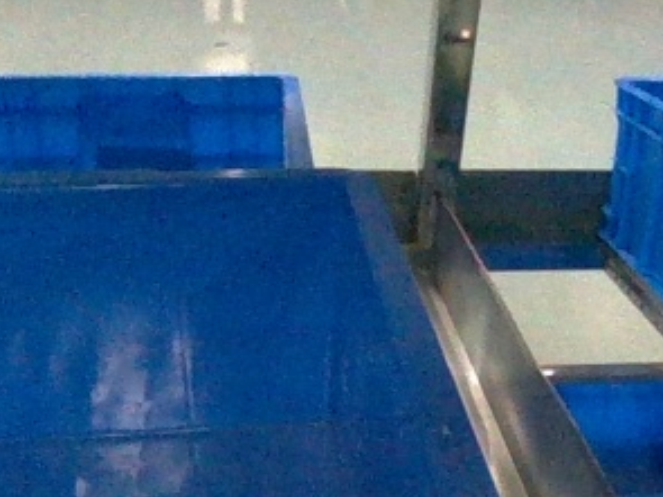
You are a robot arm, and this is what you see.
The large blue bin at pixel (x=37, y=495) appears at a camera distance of 0.517 m.
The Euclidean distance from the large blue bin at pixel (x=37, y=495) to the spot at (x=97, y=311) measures 0.113 m.
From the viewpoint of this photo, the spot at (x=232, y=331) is 0.550 m away.
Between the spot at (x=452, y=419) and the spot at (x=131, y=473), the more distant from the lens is the spot at (x=131, y=473).
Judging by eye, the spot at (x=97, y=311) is 0.536 m from the camera.
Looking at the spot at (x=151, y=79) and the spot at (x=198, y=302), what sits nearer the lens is the spot at (x=198, y=302).
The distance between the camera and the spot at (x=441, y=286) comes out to 0.925 m.
